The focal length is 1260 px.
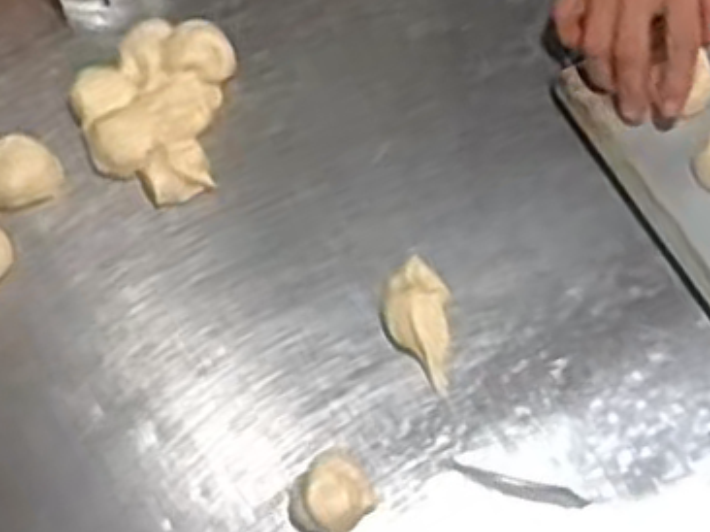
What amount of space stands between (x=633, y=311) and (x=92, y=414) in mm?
331

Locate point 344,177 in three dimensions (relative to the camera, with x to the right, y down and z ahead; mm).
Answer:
(-6, -55, 802)

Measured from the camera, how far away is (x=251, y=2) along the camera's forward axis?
0.873 m

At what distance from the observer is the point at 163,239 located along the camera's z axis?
2.610 ft

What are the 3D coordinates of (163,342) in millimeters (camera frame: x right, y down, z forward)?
(-116, 47, 773)

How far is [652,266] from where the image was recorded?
0.768m

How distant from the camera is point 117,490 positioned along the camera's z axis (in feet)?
2.421

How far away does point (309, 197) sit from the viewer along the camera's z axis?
797mm

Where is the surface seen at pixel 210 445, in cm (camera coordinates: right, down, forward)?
(-8.5, 10.6, 74.8)

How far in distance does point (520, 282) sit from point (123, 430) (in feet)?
0.841

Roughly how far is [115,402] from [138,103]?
189mm

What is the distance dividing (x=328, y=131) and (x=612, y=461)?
0.275 m

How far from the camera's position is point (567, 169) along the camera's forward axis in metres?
0.804

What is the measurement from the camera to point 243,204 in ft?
2.619

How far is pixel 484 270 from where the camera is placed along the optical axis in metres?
0.778

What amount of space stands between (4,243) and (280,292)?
17.0 cm

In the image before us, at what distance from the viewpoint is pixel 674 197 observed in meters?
0.763
